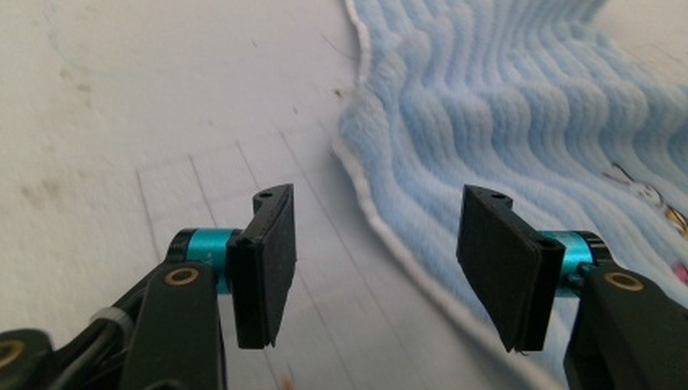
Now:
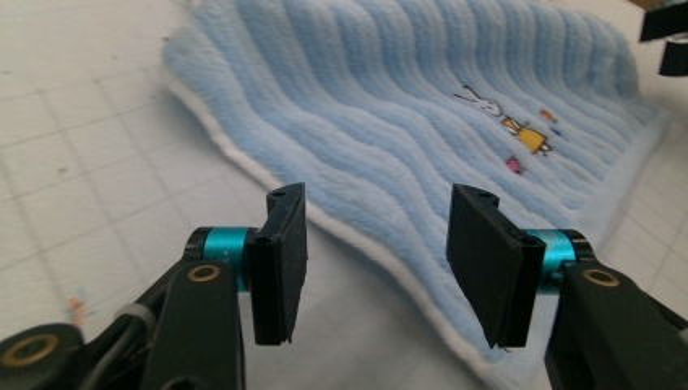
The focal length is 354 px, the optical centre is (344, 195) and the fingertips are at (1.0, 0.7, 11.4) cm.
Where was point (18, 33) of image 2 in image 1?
[217, 84]
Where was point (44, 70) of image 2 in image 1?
[239, 122]
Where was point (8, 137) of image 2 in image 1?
[216, 189]
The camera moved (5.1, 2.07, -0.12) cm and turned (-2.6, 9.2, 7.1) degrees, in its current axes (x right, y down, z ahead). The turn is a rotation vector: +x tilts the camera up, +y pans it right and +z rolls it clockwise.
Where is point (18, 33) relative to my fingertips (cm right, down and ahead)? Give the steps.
Match in image 1: (217, 84)
Lens distortion: small
Without the rotation = (217, 84) rotated by (2.6, -9.2, -7.1) degrees = (130, 78)
Parallax in x = 130 - 18 = 112 px
Pixels from centre = 130 - 344 = -214 px
Depth = (focal length * move right - pixels from centre * move ahead) / parallax = (354 * 5.1 - (-214) * (-0.12)) / 112 = (1805.4 - 25.68) / 112 = 1779.72 / 112 = 15.9 cm
Right of the camera ~ -14.8 cm
Down from the camera ~ -7.3 cm
From the fingertips = (right, down, depth) - fingertips = (-14.8, -7.3, 15.9) - (1.0, 0.7, 11.4) = (-15.8, -8.0, 4.5) cm
Between the fingers? no
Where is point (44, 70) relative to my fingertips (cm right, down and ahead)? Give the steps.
Match in image 1: (239, 122)
Lens distortion: small
Without the rotation = (239, 122) rotated by (2.6, -9.2, -7.1) degrees = (162, 118)
Parallax in x = 162 - 44 = 118 px
Pixels from centre = 162 - 344 = -182 px
Depth = (focal length * move right - pixels from centre * move ahead) / parallax = (354 * 5.1 - (-182) * (-0.12)) / 118 = (1805.4 - 21.84) / 118 = 1783.56 / 118 = 15.1 cm
Right of the camera = (x - centre x) * depth / focal length = (44 - 344) * 15.1 / 354 = -12.8 cm
Down from the camera = (y - centre y) * depth / focal length = (70 - 195) * 15.1 / 354 = -5.3 cm
From the fingertips = (right, down, depth) - fingertips = (-12.8, -5.3, 15.1) - (1.0, 0.7, 11.4) = (-13.8, -6.0, 3.7) cm
Between the fingers? no
